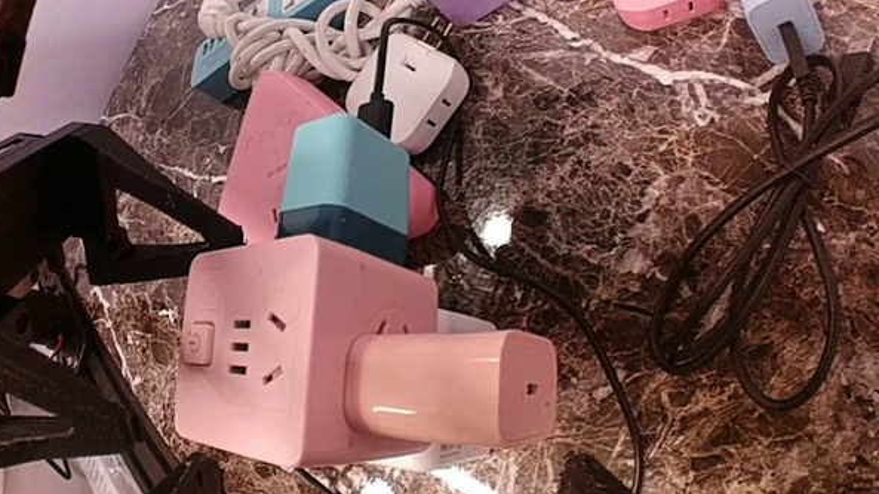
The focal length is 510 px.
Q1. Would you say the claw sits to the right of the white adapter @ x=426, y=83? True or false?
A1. False.

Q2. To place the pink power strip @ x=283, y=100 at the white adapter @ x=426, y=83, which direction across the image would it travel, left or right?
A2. Right.

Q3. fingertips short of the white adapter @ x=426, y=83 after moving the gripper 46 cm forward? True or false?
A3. False.

